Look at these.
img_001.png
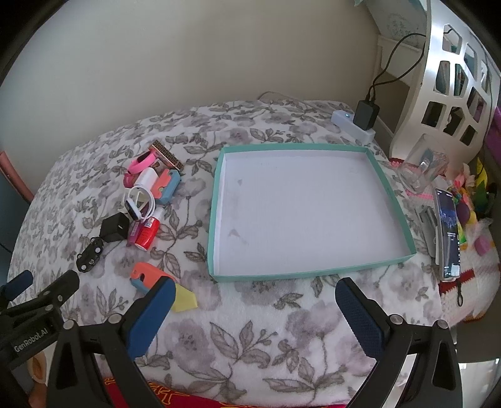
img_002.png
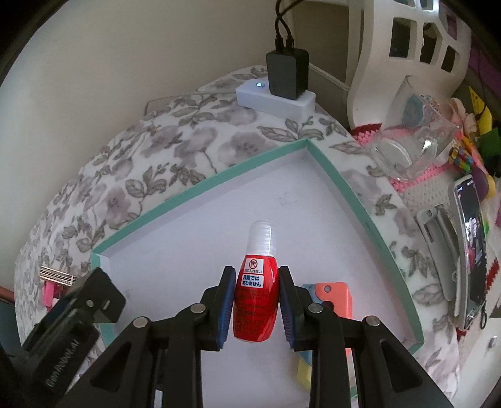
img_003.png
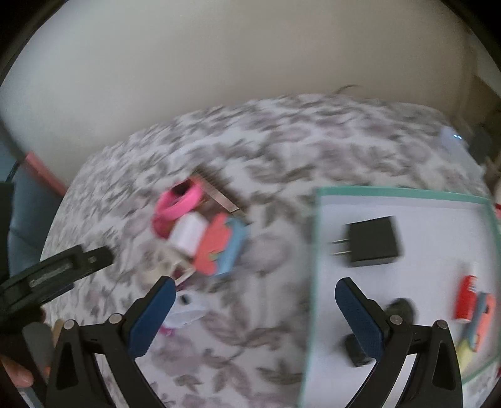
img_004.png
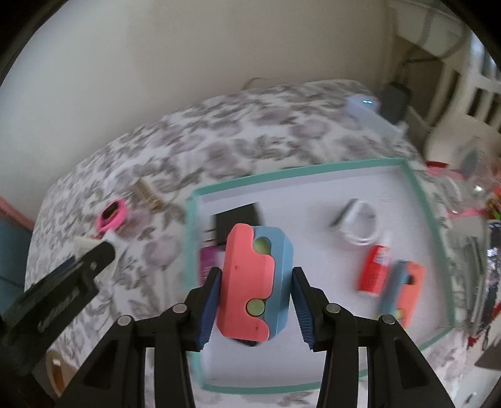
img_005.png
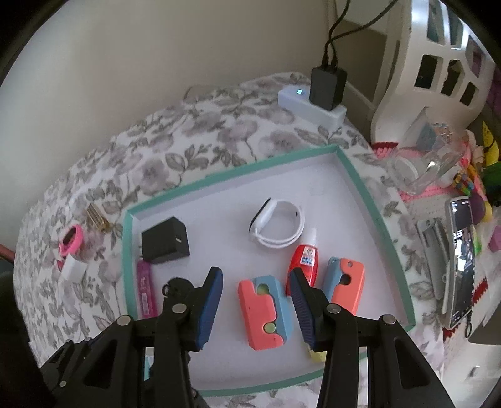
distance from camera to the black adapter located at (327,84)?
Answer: 20.5 centimeters.
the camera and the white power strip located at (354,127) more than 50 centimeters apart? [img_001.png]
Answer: No.
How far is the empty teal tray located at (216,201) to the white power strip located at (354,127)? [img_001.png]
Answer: 36.2 centimeters.
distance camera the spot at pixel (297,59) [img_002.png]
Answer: 15.7 centimeters.
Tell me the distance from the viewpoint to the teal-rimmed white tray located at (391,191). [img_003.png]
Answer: 17.1 centimeters.
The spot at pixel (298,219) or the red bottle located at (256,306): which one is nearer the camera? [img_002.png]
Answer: The red bottle located at (256,306).
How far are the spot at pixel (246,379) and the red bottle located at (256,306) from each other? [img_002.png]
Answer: 10.2 centimeters.
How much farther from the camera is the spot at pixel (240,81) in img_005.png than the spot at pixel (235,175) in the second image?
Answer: 19.1 centimeters.
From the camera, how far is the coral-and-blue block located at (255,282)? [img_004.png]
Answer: 10.6 centimeters.
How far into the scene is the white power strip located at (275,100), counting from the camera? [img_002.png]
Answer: 22.2 centimeters.
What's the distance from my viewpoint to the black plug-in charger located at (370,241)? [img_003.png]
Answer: 15.1 centimeters.
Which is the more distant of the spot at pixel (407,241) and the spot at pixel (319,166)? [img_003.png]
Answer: The spot at pixel (319,166).
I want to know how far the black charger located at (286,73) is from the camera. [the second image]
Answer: 17.8 centimeters.
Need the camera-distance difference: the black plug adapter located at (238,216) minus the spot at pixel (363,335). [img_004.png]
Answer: 14.1 centimeters.
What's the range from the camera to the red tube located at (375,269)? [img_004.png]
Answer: 16.0 centimeters.
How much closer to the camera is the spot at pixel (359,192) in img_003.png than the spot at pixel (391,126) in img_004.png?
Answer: 4.0 centimeters.
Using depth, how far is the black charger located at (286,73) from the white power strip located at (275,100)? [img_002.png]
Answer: 4.7 centimeters.
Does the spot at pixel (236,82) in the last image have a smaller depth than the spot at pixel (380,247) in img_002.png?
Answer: No.
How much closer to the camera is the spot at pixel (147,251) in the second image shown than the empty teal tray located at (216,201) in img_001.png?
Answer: 7.8 centimeters.
